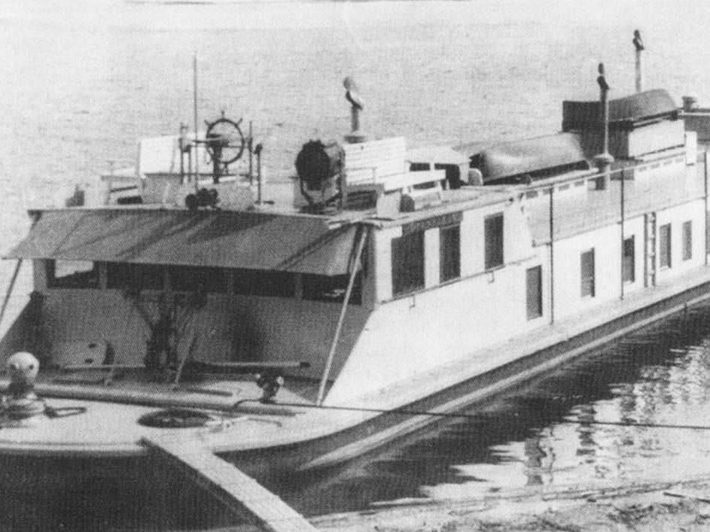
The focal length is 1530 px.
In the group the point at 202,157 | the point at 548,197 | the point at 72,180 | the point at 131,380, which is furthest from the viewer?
the point at 72,180

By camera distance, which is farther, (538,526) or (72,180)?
(72,180)

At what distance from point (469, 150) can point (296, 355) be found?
12138mm

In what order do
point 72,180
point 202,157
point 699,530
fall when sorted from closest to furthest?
point 699,530 < point 202,157 < point 72,180

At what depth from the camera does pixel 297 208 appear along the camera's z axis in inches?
985

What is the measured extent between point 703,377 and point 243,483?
13.7m

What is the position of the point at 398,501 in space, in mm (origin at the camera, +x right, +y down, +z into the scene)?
(639, 3447, 22373)

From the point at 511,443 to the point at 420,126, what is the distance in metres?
50.9

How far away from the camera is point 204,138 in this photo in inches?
1048

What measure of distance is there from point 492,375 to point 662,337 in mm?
8279

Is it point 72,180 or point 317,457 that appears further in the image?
point 72,180

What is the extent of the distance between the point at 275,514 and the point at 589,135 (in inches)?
890

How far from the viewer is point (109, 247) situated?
79.1 ft

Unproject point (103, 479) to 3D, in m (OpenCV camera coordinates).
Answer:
(-3.33, 2.83, 20.39)

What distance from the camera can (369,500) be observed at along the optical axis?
73.0 ft

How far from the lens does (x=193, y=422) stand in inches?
837

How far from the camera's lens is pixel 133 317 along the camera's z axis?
24.7 metres

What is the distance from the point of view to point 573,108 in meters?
39.2

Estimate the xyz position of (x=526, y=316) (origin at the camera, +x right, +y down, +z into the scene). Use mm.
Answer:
(3226, 949, 28646)

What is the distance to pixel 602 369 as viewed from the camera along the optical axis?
99.1ft

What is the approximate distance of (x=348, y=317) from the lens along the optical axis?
2356 cm

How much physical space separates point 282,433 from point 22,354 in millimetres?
3727

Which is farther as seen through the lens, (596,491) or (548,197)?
(548,197)
